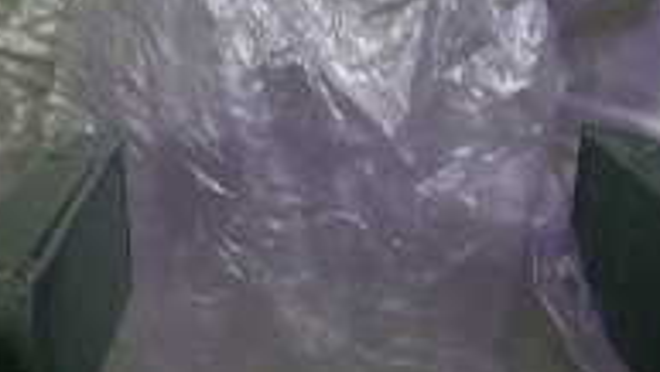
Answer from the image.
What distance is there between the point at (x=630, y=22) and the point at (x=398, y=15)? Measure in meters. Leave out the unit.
0.047
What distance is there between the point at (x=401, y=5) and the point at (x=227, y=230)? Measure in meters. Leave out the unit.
0.056
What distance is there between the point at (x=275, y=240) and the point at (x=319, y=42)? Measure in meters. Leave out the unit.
0.041
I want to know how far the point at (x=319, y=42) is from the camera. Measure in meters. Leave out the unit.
0.141
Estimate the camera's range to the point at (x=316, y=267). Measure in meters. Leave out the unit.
0.152
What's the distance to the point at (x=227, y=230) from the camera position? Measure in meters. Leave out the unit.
0.150
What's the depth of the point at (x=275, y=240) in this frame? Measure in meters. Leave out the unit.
0.151
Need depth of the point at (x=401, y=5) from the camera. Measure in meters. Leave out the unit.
0.140
